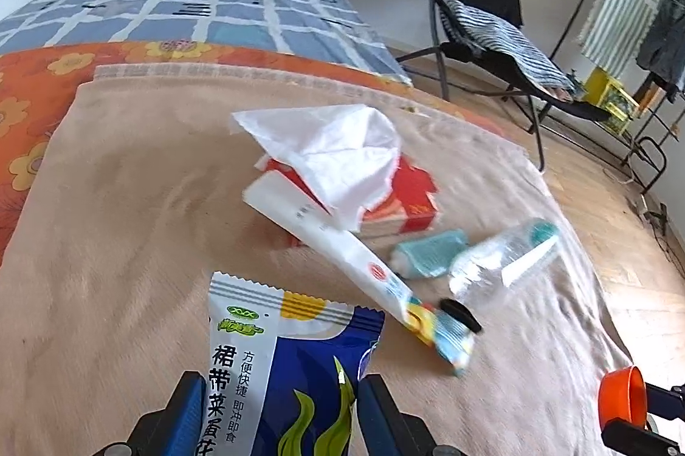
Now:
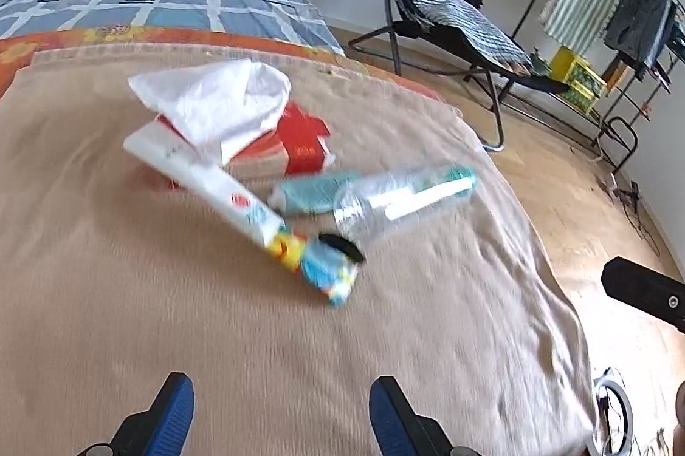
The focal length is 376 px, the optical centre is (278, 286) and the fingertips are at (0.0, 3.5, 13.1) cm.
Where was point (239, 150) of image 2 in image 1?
[365, 211]
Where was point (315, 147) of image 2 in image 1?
[427, 205]
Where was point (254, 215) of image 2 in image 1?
[392, 288]
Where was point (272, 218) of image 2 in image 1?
[404, 288]
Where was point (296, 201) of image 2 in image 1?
[416, 266]
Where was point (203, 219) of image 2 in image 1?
[331, 285]
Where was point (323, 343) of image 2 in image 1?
[449, 414]
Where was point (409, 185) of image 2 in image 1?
[511, 248]
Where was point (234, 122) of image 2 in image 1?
[359, 179]
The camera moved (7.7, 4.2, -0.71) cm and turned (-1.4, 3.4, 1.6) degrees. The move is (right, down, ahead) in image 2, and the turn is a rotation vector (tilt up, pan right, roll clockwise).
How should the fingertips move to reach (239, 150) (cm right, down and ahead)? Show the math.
In image 1: (365, 211)
Lens distortion: small
Without the rotation = (365, 211) rotated by (1.4, -3.4, -1.6) degrees = (340, 200)
Disparity in x = 340 - 239 = 101 px
Pixels from centre = 340 - 278 = 62 px
Depth = (focal length * move right - pixels from centre * move ahead) / disparity = (376 * 7.7 - 62 * (-0.71)) / 101 = (2895.2 - (-44.02)) / 101 = 2939.22 / 101 = 29.1 cm
Right of the camera ~ -3.2 cm
Down from the camera ~ -11.1 cm
Offset = (right, down, depth) - fingertips = (-3.2, -11.1, 29.1) - (0.0, 3.5, 13.1) = (-3.2, -14.6, 16.0) cm
Between the fingers? no
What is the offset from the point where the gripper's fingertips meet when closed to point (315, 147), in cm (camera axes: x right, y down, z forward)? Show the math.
In image 1: (427, 205)
Lens distortion: too large to triangulate
Depth by eye ~ 31.7 cm
Right of the camera ~ 3.3 cm
Down from the camera ~ -12.4 cm
Offset = (right, down, depth) - fingertips = (3.3, -12.4, 31.7) - (0.0, 3.5, 13.1) = (3.3, -15.9, 18.6) cm
Between the fingers? no
